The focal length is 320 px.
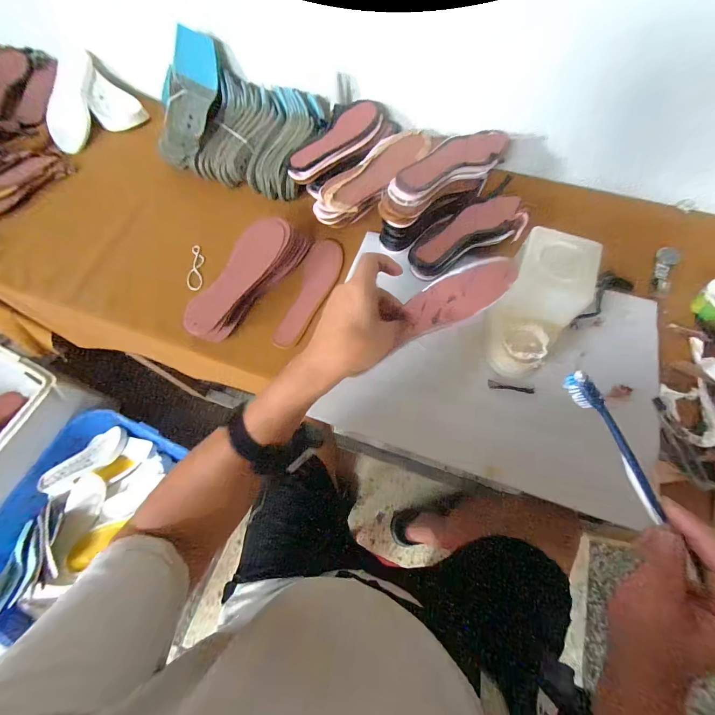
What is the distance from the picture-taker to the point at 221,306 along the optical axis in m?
0.511

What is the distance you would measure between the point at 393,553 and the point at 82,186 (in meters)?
1.299

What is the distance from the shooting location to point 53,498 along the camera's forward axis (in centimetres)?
92.8

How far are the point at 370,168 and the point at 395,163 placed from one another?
48mm

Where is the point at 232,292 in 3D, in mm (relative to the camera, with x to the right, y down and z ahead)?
(-204, -106, 519)

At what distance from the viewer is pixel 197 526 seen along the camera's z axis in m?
0.302

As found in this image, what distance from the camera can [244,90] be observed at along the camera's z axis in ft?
2.178

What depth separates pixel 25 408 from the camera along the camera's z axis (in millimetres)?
900

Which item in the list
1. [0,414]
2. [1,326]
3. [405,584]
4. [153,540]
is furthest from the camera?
[0,414]

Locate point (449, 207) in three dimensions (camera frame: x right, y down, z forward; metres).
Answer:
(0.179, -0.293, 0.618)

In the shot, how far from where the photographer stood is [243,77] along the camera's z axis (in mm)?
690

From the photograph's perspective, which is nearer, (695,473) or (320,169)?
(695,473)

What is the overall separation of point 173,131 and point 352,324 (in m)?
0.604

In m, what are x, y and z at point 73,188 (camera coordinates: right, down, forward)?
(-0.659, -0.392, 0.734)

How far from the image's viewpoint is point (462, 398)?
649 mm

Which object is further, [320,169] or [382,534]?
[382,534]

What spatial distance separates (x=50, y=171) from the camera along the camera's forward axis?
694mm

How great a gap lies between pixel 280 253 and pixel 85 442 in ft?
3.181

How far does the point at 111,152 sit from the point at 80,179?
0.097 metres

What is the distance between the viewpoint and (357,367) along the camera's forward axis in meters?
0.323

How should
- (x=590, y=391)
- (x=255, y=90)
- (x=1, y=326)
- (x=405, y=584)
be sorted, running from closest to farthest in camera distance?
(x=590, y=391) → (x=405, y=584) → (x=255, y=90) → (x=1, y=326)

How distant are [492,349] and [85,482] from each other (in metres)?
1.213

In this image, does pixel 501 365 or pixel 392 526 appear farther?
pixel 392 526
